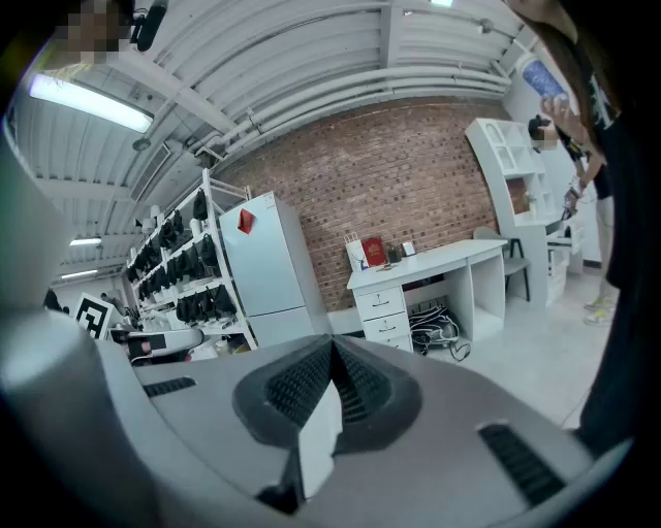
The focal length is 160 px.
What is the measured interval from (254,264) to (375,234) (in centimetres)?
109.7

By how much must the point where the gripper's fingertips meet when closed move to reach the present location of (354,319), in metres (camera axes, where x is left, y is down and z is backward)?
(-0.249, 0.549, -1.454)

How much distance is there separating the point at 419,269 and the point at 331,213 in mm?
989

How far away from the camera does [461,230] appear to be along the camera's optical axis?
4.264ft

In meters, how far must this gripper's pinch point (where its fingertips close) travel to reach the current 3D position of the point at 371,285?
0.919

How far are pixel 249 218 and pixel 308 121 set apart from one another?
1395 millimetres

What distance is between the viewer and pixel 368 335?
1.016 m

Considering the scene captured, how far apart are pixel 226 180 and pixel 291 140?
3.294 ft

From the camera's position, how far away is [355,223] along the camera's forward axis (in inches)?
58.54

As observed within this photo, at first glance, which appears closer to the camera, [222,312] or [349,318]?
[222,312]

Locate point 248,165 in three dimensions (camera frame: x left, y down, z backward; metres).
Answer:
(1.030, -1.194, -1.620)

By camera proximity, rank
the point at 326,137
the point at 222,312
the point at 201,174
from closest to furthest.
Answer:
1. the point at 222,312
2. the point at 326,137
3. the point at 201,174

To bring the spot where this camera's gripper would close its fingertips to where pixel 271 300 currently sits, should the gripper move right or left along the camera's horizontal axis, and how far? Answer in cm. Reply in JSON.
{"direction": "left", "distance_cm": 42.1}

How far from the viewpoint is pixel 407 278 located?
0.915m

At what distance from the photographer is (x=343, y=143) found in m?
1.407

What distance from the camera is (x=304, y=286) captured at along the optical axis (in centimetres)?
112.2

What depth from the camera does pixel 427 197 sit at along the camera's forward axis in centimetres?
133.2

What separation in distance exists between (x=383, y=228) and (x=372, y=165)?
25.62 inches

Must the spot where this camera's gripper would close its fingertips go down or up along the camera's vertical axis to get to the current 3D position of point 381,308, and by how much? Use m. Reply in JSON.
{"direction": "down", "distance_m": 0.266}

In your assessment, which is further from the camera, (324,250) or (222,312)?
(324,250)

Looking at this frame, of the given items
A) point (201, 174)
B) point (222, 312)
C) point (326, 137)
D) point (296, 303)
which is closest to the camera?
point (296, 303)

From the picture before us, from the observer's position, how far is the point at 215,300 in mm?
1013

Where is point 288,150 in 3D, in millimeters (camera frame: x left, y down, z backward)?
(485, -1266, -1513)

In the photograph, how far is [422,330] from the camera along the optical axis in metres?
1.028

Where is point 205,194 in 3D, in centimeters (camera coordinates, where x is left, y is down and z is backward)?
(104.9, -55.9, -102.4)

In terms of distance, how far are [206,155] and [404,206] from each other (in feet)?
8.118
